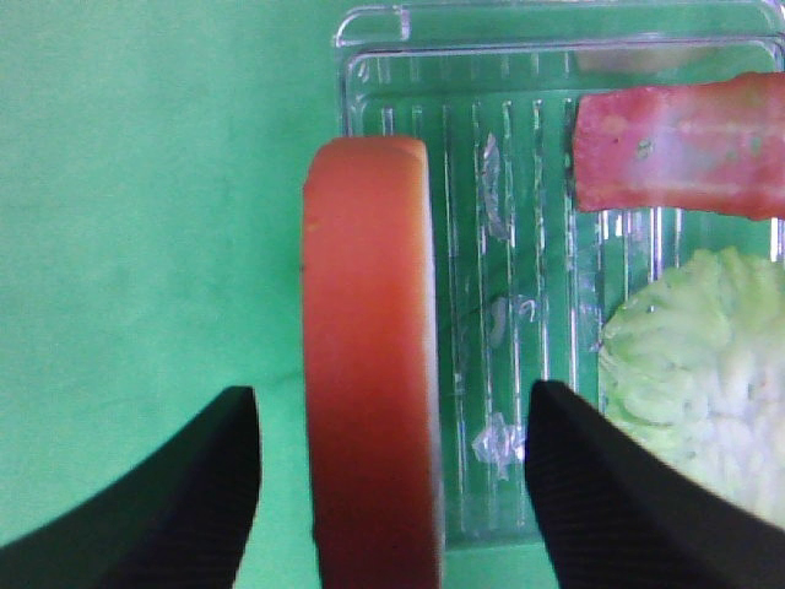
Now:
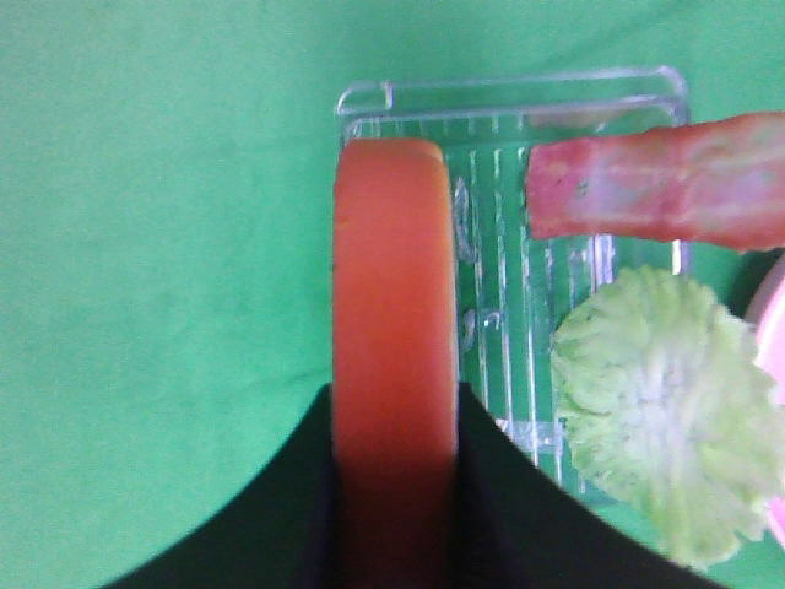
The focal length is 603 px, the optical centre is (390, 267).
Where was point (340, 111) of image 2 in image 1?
[340, 42]
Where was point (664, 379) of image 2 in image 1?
[749, 391]
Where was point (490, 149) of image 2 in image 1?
[527, 98]
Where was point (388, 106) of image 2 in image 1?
[403, 35]
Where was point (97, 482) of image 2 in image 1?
[41, 502]
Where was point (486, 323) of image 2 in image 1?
[520, 313]
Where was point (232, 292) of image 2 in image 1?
[204, 273]
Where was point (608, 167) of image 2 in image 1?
[679, 124]
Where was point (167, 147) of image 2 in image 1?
[119, 88]
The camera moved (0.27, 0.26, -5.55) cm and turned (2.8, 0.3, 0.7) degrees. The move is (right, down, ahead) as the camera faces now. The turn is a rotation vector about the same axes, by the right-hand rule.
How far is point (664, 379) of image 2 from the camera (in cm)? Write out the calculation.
Match in image 1: (749, 391)
Lens distortion: small
Corrected for the turn = (749, 391) rotated by (-2.8, -0.3, -0.7) degrees = (750, 417)
Shift in x = 750 - 664 = 86 px
Pixels from centre = 750 - 390 = 360 px
Depth = (focal length · move right - pixels from centre · move ahead) / shift = (603 · 0.27 - 360 · (-5.55)) / 86 = (162.81 - (-1998)) / 86 = 2160.81 / 86 = 25.1 cm
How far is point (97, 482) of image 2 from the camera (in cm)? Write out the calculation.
Match in image 1: (41, 502)
Lens distortion: small
Corrected for the turn = (41, 502) rotated by (-2.8, -0.3, -0.7) degrees = (33, 542)
Shift in x = 33 - 97 = -64 px
Pixels from centre = 33 - 390 = -357 px
Depth = (focal length · move right - pixels from centre · move ahead) / shift = (603 · 0.27 - (-357) · (-5.55)) / (-64) = (162.81 - 1981.35) / (-64) = -1818.54 / (-64) = 28.4 cm
